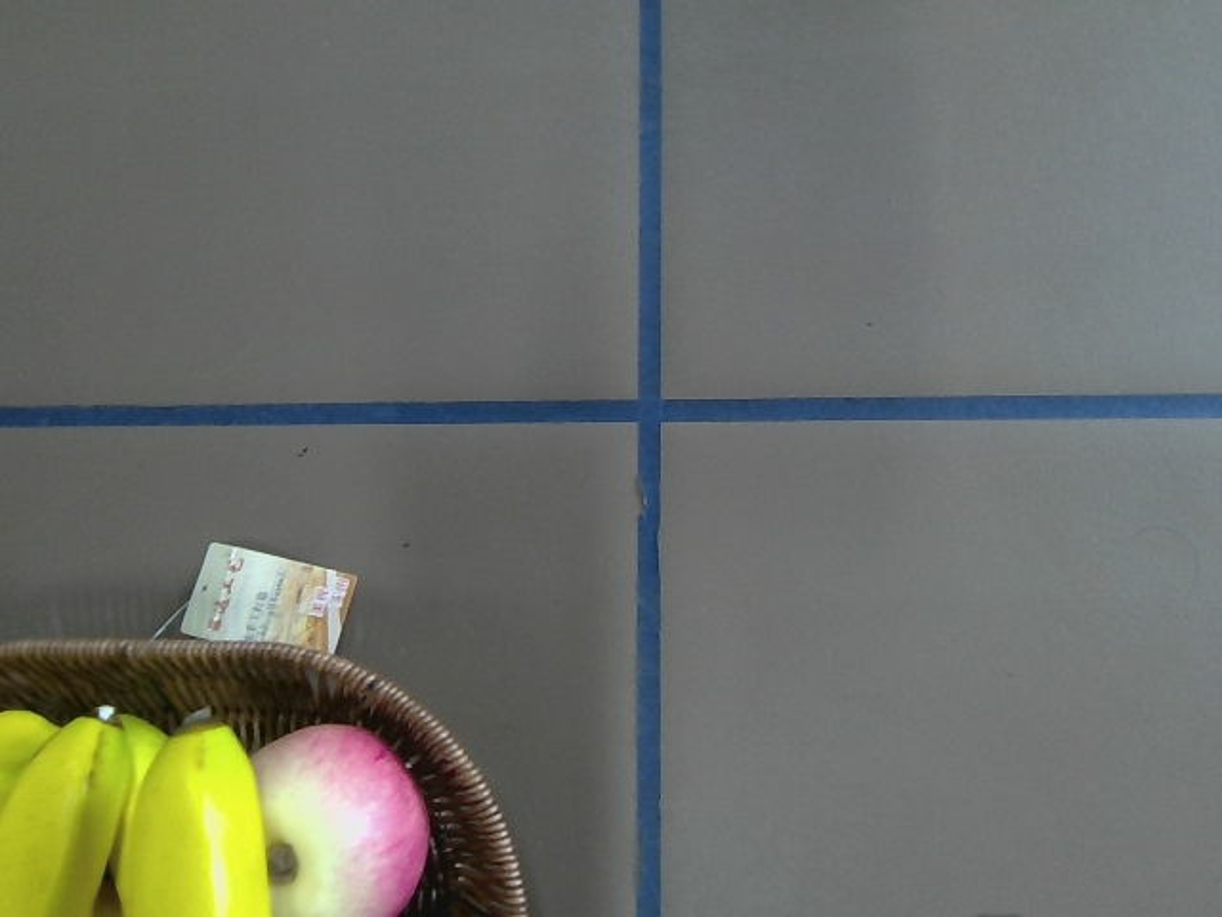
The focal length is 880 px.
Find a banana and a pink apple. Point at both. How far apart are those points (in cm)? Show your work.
Banana: at (193, 860), depth ≈ 28.2 cm
Pink apple: at (346, 816), depth ≈ 32.0 cm
Gap in the image plane ≈ 3.8 cm
Depth gap = 32.0 - 28.2 = 3.8 cm
Distance = √(gap in the image plane² + depth gap²) = √(3.8² + 3.8²) = 5.4 cm
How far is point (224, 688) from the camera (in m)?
0.38
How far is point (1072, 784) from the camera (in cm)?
36.8
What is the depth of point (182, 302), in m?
0.42
